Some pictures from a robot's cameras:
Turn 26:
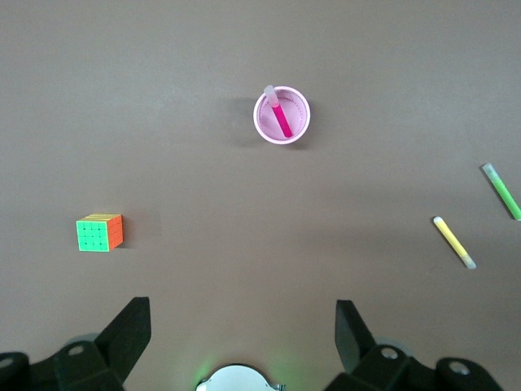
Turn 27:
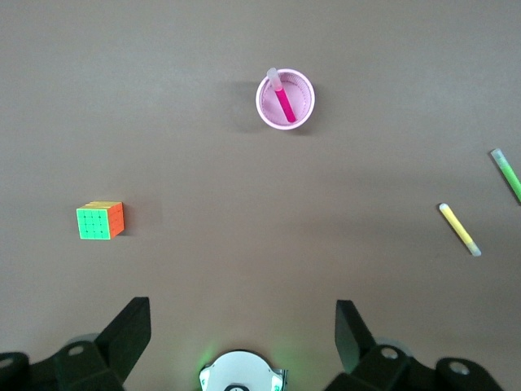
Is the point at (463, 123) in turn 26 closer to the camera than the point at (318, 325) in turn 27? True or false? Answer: true
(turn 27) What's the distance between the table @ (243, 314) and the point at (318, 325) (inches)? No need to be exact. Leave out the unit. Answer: 6
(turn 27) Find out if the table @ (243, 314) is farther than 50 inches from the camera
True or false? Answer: false
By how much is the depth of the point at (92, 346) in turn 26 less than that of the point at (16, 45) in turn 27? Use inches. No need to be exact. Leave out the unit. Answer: 18
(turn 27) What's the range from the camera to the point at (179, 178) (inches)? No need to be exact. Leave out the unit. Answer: 24
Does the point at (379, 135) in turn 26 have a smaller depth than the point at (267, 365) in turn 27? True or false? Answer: true
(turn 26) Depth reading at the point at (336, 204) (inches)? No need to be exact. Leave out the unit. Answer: 25
